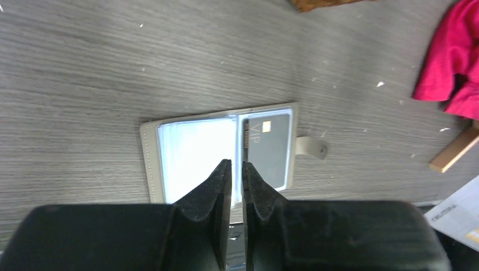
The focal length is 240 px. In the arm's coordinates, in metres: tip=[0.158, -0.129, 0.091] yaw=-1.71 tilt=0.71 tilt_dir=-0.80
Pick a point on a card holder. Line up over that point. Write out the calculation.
Card holder: at (194, 149)
Spot straight below the gripper: (195, 132)
Offset right in the image ≈ -0.002 m
Offset up in the image ≈ -0.015 m
Image right, in the arm's axes = (cos(yaw), sin(yaw)) = (cos(-1.71), sin(-1.71)) = (-0.139, -0.990)
Image up, in the arm's axes = (-sin(yaw), cos(yaw)) = (0.990, -0.139)
Move = offset right · image right + offset up · image up = -0.002 · (-0.139, -0.990) + (-0.015) · (0.990, -0.139) = (-0.015, 0.004) m
New position = tip + move = (0.158, -0.129) + (-0.015, 0.004) = (0.143, -0.125) m
Distance to move = √((-0.015)² + 0.004²) = 0.016 m
Lined up before the move (within 0.02 m)? 0.016 < 0.02, so yes
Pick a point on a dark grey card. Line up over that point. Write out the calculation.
Dark grey card: at (270, 149)
Spot straight below the gripper: (195, 132)
Offset right in the image ≈ 0.079 m
Offset up in the image ≈ -0.029 m
Image right, in the arm's axes = (cos(yaw), sin(yaw)) = (cos(-1.71), sin(-1.71)) = (-0.139, -0.990)
Image up, in the arm's axes = (-sin(yaw), cos(yaw)) = (0.990, -0.139)
Move = offset right · image right + offset up · image up = 0.079 · (-0.139, -0.990) + (-0.029) · (0.990, -0.139) = (-0.040, -0.074) m
New position = tip + move = (0.158, -0.129) + (-0.040, -0.074) = (0.118, -0.203) m
Distance to move = √((-0.040)² + (-0.074)²) = 0.084 m
Lined up before the move (within 0.02 m)? 0.084 ≥ 0.02, so no
